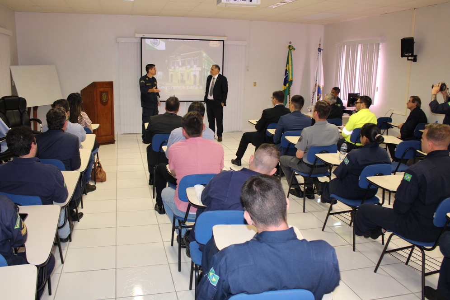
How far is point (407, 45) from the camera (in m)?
6.723
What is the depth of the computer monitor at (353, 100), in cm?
818.0
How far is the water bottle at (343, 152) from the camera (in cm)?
415.6
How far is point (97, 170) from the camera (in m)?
5.125
